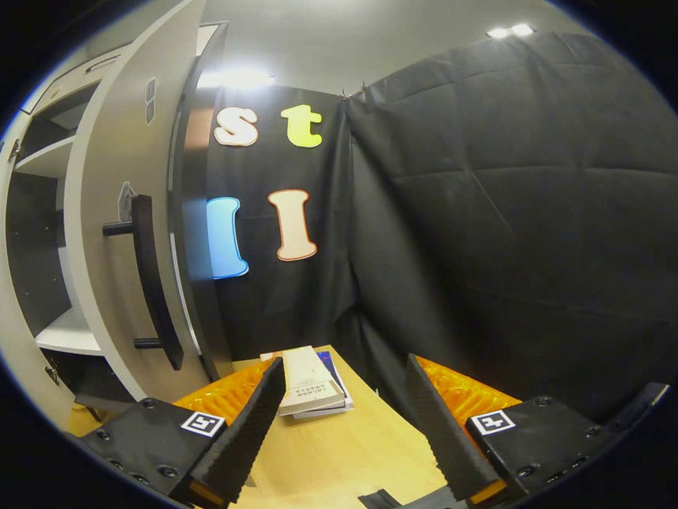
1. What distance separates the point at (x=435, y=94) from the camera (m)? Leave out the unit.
0.632
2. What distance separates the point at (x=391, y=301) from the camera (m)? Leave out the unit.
0.892
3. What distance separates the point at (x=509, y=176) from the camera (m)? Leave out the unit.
0.489
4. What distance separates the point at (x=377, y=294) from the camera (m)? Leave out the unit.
0.943
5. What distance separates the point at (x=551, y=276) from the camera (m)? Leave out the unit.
0.421
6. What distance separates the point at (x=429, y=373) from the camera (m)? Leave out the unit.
0.113
